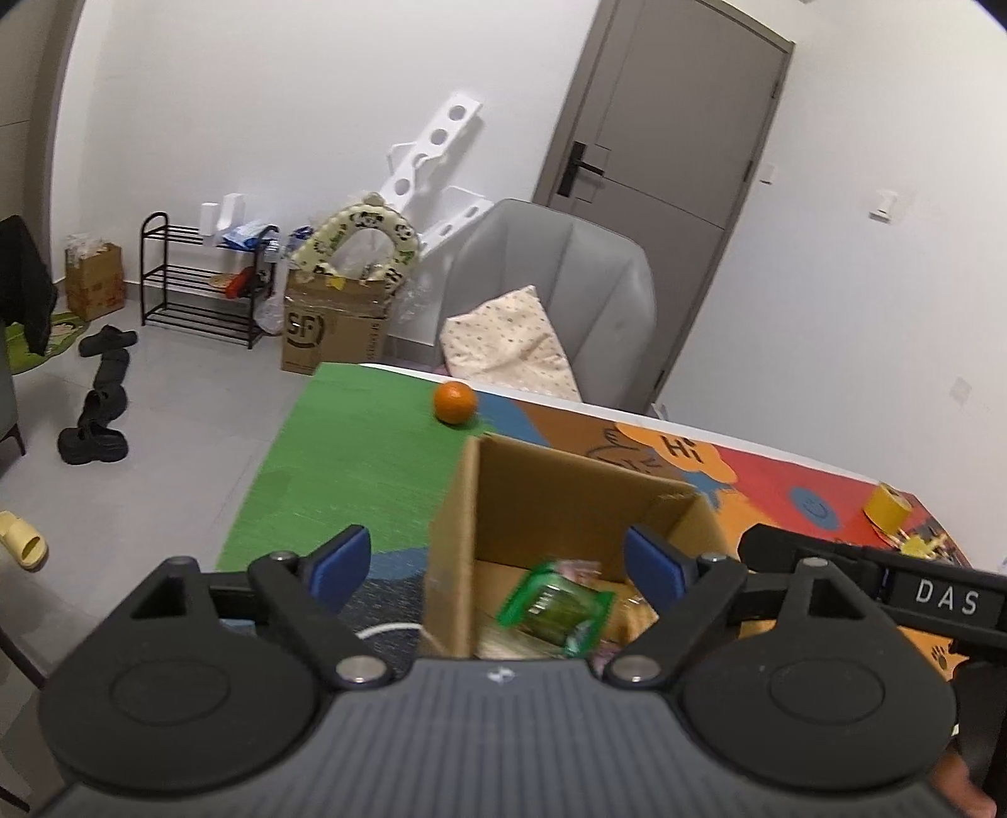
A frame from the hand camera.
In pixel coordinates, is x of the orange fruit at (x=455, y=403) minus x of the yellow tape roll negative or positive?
Negative

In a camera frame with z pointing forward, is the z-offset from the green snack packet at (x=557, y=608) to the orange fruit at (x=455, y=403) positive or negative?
Positive

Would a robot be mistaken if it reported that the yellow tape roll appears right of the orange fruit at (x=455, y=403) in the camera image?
No

